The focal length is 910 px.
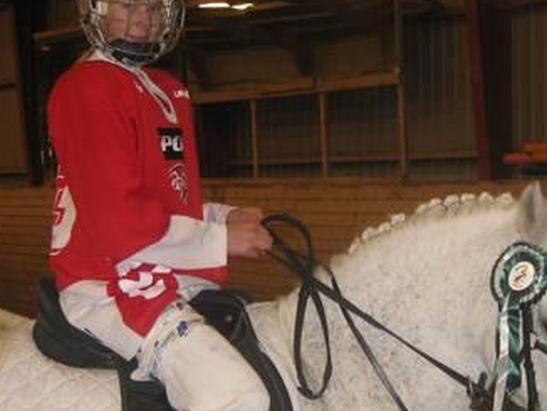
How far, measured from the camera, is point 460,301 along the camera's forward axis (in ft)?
7.97

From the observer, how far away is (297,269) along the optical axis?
260cm

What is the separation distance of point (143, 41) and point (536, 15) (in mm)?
9833

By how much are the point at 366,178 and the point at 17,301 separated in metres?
5.31

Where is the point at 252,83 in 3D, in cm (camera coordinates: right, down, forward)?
(-31, -194, 1487)

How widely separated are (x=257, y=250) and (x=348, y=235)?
782 centimetres

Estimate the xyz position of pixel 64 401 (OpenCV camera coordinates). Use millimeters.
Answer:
(-578, 547, 2571)

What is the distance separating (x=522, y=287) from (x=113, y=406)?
3.77 ft

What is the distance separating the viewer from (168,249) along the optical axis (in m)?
2.51

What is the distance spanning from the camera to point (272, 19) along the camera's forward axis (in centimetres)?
1381

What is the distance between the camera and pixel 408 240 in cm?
256

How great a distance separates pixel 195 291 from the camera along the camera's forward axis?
2675 mm

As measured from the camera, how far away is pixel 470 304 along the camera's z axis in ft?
7.90

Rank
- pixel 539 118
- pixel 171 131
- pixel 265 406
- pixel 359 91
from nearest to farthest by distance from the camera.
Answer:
pixel 265 406, pixel 171 131, pixel 539 118, pixel 359 91

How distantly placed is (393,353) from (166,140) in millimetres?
874

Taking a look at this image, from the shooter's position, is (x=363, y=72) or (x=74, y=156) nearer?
(x=74, y=156)

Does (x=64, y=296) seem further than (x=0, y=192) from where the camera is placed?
No

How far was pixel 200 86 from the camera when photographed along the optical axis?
50.7 feet

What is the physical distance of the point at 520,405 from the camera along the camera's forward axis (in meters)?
2.32

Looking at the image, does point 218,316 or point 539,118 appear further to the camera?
point 539,118

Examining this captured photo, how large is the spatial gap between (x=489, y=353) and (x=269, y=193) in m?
9.45

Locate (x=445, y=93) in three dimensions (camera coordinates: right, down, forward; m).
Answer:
(2.40, -1.56, 12.72)

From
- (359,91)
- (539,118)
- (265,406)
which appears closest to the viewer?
(265,406)
